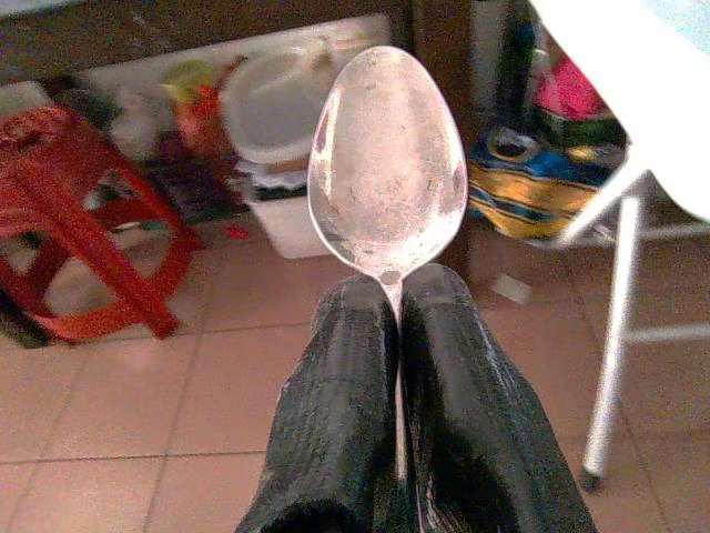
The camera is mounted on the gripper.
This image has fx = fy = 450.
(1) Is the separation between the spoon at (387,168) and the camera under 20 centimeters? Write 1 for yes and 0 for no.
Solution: 1
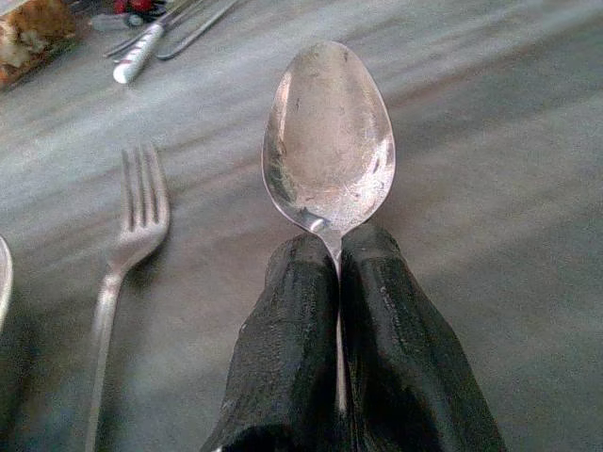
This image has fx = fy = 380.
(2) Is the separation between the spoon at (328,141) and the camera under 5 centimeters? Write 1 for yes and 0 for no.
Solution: 0
